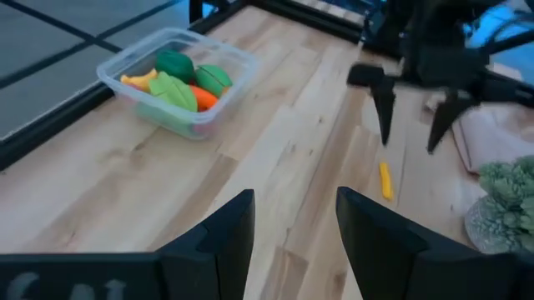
The arm's lateral step to align the jaws with the banana is 0.15 m to the right.
Ignoring sideways offset, the banana is ahead of the fingertips along the tool axis by 0.26 m.
